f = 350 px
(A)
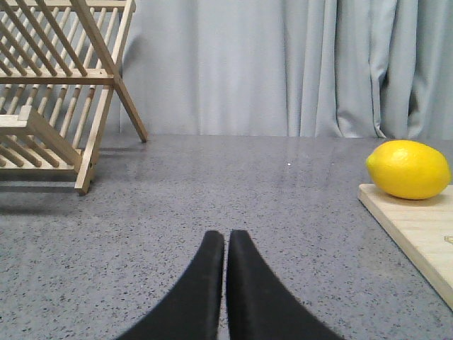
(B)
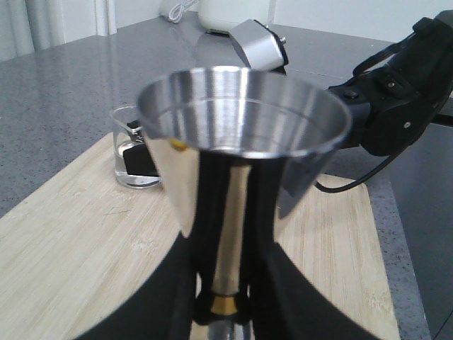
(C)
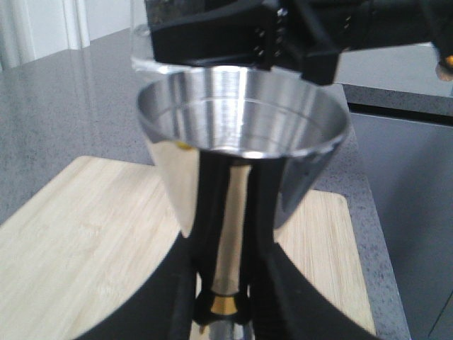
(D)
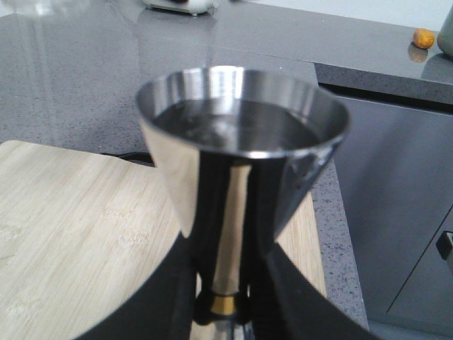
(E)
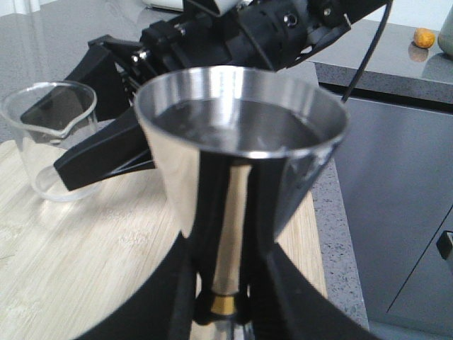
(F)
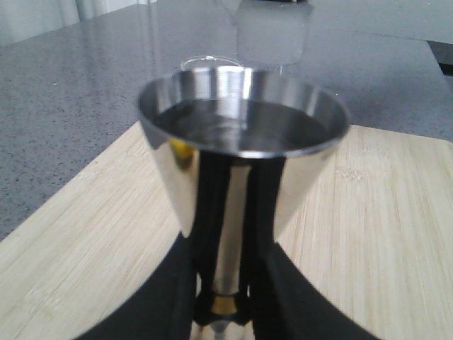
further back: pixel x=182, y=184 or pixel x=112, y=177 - pixel x=112, y=177
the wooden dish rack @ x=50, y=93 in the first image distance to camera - 52.8 cm
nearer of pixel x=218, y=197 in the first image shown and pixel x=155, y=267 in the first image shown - pixel x=155, y=267 in the first image shown
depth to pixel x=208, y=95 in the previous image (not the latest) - 10.1 cm
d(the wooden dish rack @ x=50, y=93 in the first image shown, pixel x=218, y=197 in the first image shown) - 30.4 cm
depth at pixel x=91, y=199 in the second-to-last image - 26.8 cm
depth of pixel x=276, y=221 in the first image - 38.8 cm
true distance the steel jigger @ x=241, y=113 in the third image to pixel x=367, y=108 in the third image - 72.1 cm
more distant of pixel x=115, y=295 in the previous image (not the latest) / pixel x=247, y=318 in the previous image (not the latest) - pixel x=115, y=295 in the previous image (not the latest)
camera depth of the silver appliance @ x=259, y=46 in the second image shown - 25.8 cm
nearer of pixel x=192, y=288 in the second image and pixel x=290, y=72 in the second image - pixel x=192, y=288 in the second image
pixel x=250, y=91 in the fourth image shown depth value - 10.4 cm
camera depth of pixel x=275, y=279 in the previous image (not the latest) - 7.8 cm
